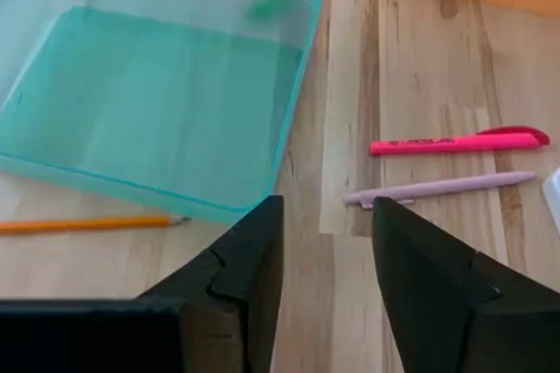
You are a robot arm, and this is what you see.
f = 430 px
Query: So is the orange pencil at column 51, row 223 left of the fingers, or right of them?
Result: Left.
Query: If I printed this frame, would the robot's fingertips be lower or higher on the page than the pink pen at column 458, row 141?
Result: Lower.
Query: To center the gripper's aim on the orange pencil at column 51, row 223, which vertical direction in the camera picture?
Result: Down.
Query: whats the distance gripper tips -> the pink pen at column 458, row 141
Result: 0.243m.
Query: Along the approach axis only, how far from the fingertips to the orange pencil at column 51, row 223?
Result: 0.169m.
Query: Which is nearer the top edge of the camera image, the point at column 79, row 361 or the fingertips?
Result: The fingertips.
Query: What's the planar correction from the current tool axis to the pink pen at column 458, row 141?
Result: Right: 0.112m and down: 0.053m.
